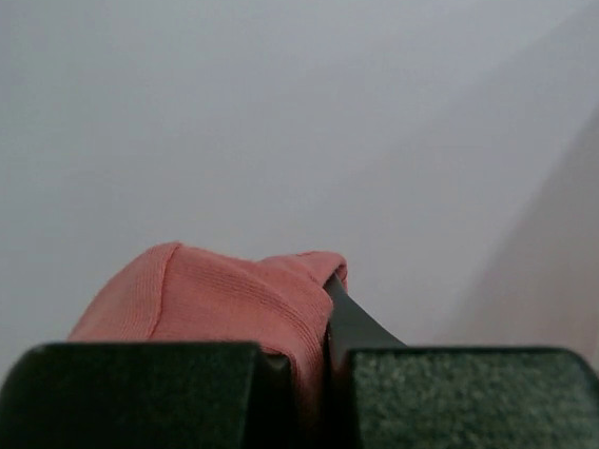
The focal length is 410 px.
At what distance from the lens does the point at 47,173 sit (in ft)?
1.08

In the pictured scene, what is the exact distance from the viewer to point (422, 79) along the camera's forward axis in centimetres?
39.7

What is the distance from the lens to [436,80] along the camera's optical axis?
402mm

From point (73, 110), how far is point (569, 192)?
0.55 meters

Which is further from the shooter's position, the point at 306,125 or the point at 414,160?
the point at 414,160

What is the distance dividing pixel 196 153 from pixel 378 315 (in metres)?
0.26

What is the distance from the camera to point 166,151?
349 millimetres

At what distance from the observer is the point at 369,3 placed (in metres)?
0.36

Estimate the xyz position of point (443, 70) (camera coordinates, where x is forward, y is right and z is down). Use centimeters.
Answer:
(40.1, 14.3, -15.3)

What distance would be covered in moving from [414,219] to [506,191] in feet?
0.42

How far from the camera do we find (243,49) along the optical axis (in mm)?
341

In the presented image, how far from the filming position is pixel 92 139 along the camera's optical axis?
0.33m

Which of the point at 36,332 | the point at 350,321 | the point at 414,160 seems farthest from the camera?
the point at 414,160

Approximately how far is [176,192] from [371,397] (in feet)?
1.15

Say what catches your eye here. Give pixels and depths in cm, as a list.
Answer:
- salmon-red t-shirt [225,295]: 8.8 cm

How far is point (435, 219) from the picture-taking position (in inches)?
17.78

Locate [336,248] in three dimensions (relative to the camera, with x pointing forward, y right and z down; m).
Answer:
(0.423, 0.039, 0.024)

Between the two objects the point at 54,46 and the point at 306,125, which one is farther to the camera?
the point at 306,125
